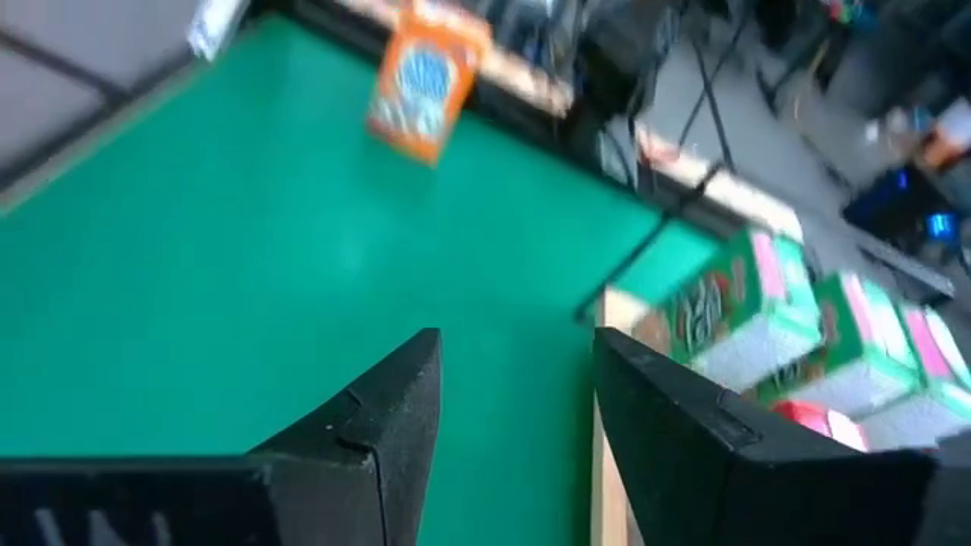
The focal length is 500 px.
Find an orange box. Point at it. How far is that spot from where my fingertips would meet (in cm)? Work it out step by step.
Where the fingertips would meet: at (531, 359), depth ≈ 10.9 cm
Orange box: at (440, 44), depth ≈ 40.2 cm
Ahead = object depth - fingertip depth = 40.2 - 10.9 = 29.3 cm
Right of the fingertips ≈ -4.5 cm
Down from the fingertips ≈ -20.6 cm
Total distance = √(ahead² + right² + down²) = √(29.3² + (-4.5)² + (-20.6)²) = 36.1 cm
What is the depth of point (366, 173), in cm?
43.5
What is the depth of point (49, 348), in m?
0.258
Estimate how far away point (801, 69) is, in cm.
402.4
